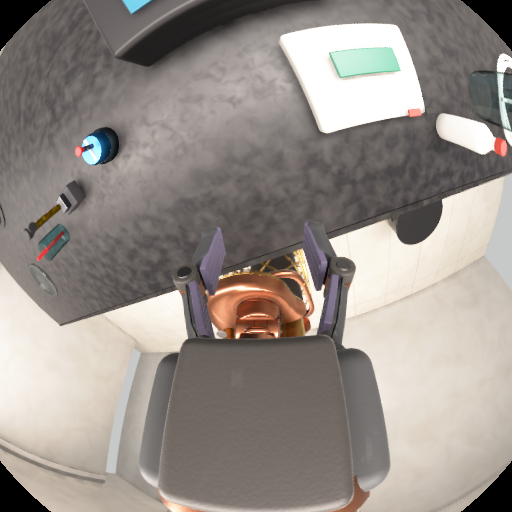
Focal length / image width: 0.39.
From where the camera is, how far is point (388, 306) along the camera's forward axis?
2.282 m

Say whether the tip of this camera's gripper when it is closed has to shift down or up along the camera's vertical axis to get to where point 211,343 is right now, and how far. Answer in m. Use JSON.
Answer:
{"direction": "down", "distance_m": 0.023}

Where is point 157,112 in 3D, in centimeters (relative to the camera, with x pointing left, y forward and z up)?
(22.8, 33.3, 33.2)

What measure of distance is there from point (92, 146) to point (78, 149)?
0.046 m

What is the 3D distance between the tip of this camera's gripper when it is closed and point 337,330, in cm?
7.7

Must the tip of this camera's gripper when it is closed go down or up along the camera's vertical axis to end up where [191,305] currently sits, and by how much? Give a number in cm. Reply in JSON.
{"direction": "down", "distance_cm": 2.9}

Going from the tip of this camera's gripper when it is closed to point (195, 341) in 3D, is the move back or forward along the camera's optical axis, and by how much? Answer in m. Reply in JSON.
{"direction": "back", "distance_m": 0.100}

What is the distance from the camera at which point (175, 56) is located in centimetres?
24.6

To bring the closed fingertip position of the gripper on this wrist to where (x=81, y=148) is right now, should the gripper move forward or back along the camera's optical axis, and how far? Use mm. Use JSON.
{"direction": "forward", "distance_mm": 125}

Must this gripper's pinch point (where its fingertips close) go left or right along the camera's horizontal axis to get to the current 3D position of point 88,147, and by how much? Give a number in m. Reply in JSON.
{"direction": "left", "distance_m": 0.386}

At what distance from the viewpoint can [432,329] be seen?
1.696 meters

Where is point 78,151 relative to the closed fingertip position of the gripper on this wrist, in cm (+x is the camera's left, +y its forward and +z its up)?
(39.0, 12.5, 22.1)

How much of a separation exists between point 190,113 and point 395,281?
8.489 ft

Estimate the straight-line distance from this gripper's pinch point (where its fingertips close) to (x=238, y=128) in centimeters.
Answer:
36.5

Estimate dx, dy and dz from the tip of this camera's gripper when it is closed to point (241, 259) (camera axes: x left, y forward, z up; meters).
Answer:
(0.050, 0.479, -0.017)

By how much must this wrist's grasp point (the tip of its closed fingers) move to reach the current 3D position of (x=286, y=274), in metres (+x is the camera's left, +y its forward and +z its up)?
(-0.111, 0.611, -0.077)

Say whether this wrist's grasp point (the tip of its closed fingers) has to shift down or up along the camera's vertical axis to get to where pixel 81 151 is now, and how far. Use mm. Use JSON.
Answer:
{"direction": "up", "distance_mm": 219}

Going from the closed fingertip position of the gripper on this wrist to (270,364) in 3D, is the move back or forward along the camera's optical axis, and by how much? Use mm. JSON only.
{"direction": "back", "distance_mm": 105}

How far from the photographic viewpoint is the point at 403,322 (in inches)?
78.94
